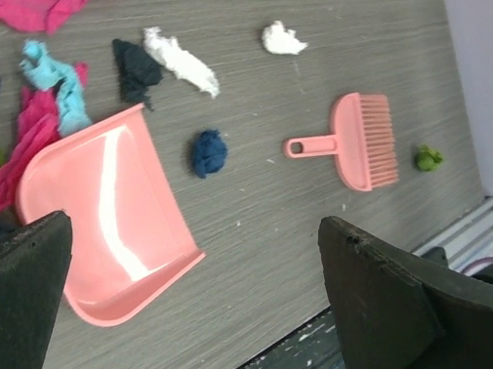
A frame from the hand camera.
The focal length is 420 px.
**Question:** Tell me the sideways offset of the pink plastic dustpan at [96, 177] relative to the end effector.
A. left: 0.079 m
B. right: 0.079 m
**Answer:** A.

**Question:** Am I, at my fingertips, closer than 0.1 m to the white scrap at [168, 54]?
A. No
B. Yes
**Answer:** A.

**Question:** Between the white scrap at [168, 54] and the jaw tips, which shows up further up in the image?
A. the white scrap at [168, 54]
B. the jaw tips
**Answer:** A.

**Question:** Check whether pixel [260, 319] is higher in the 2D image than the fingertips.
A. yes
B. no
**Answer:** B.

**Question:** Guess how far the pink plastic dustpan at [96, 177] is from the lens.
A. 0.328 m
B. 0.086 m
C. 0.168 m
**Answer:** A.

